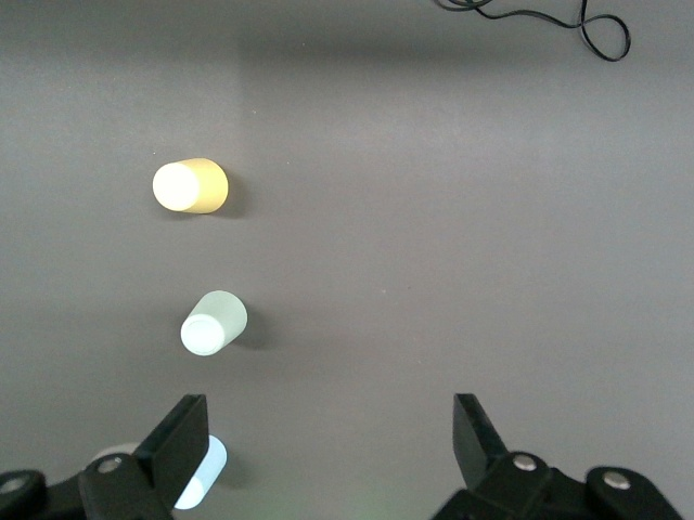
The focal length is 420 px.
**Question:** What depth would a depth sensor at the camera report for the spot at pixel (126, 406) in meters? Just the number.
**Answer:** 0.641

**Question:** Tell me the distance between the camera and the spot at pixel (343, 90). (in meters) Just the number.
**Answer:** 0.559

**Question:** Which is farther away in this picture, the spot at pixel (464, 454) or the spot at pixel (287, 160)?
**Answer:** spot at pixel (287, 160)

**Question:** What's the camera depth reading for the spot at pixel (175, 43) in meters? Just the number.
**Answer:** 0.545

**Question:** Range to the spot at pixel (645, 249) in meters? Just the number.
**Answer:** 0.605

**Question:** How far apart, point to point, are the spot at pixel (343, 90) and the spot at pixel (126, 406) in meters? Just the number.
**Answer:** 0.570

